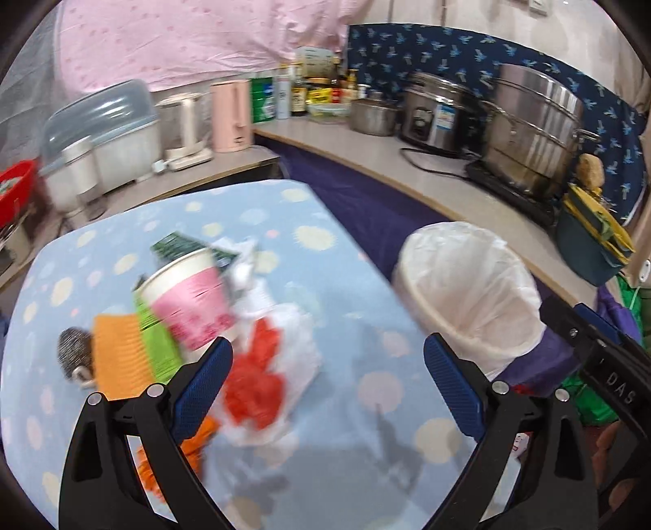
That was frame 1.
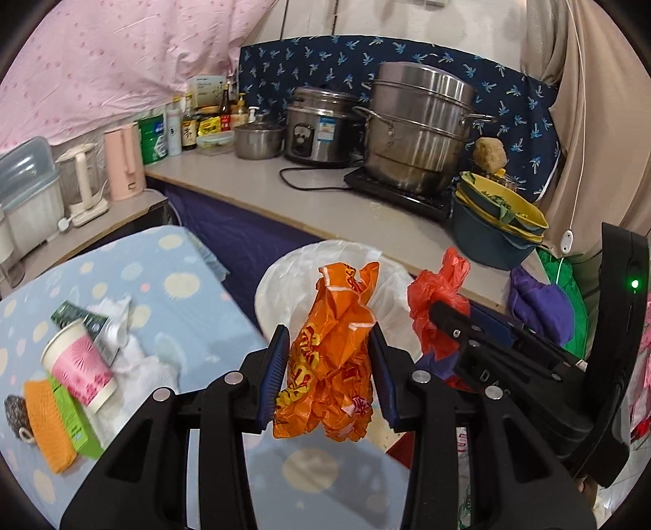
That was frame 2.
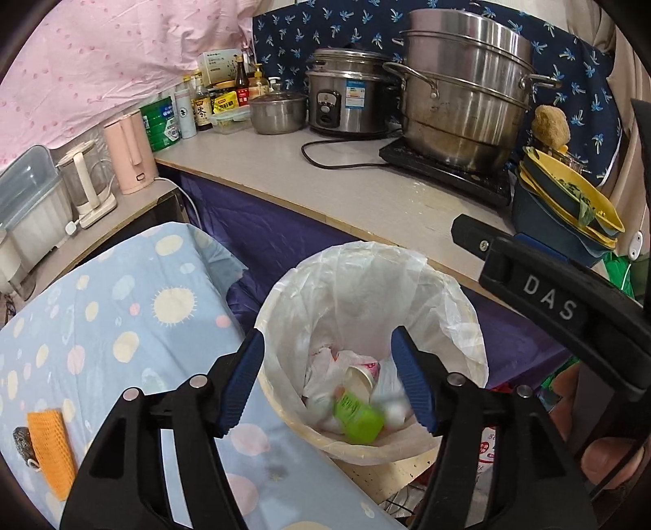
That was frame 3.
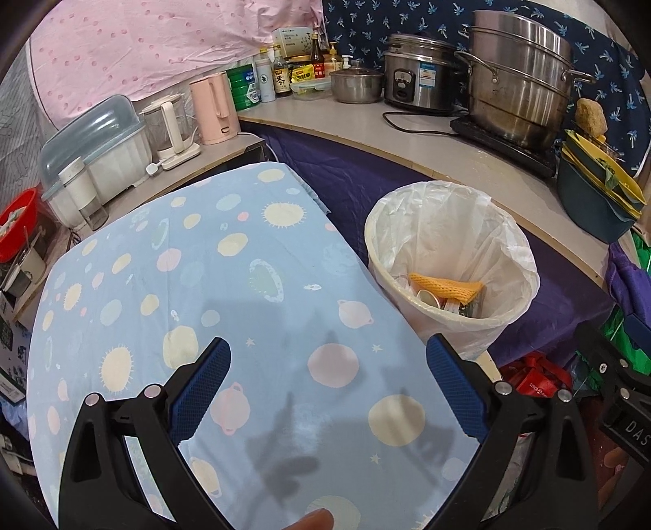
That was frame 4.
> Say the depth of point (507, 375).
23.7 inches
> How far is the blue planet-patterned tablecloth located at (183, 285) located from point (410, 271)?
15.7 inches
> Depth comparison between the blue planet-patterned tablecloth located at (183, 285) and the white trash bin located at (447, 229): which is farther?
the white trash bin
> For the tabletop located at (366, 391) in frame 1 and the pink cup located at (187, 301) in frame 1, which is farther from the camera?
the tabletop
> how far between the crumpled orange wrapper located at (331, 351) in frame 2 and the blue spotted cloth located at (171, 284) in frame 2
13.8 inches
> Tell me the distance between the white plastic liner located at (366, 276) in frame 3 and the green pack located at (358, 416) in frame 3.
7.2 inches
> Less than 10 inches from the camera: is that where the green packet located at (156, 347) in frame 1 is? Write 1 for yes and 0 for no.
1
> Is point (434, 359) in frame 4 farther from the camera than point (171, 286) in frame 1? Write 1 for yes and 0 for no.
0
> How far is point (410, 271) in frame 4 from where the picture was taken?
18.7 inches
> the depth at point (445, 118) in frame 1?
23.8 inches
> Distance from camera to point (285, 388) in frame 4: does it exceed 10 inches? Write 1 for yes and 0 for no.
0
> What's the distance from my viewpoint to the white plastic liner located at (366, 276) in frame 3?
13.4 inches
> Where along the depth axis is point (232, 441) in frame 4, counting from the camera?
6.9 inches
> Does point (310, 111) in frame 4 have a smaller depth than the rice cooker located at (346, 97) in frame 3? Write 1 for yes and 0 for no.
0
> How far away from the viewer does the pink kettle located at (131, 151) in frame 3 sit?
19.4 inches
